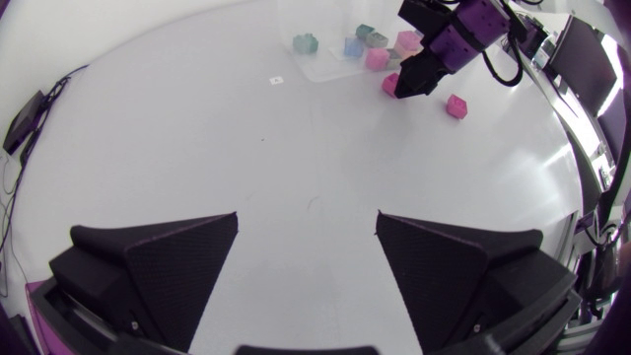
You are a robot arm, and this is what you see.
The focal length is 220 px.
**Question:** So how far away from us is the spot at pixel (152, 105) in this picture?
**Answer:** About 0.280 meters.

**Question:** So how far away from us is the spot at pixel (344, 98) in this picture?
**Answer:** About 0.303 meters.

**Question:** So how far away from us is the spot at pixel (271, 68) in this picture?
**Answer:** About 0.327 meters.

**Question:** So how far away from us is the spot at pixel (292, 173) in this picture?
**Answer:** About 0.240 meters.

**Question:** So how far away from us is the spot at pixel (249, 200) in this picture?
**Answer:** About 0.221 meters.

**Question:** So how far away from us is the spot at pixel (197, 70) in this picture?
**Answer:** About 0.321 meters.

